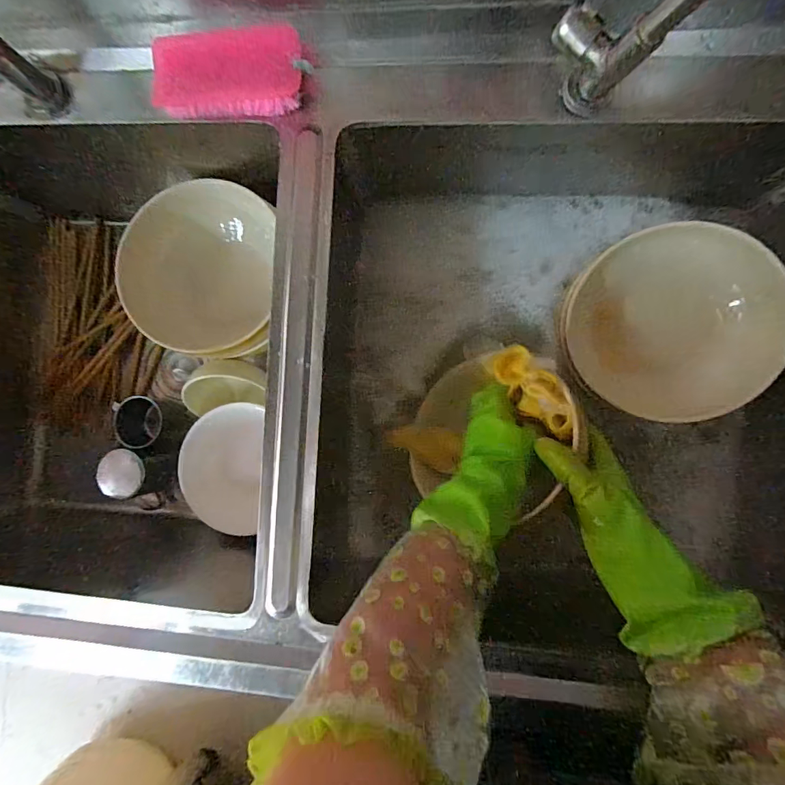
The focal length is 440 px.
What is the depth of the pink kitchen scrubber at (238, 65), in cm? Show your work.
Endpoints: (152, 73), (303, 73)
True size ≈ 13.2 cm
Apparent size = 303 - 152 = 151 px
Depth = focal length * true size / apparent size = 440 * 13.2 / 151 = 38.5 cm
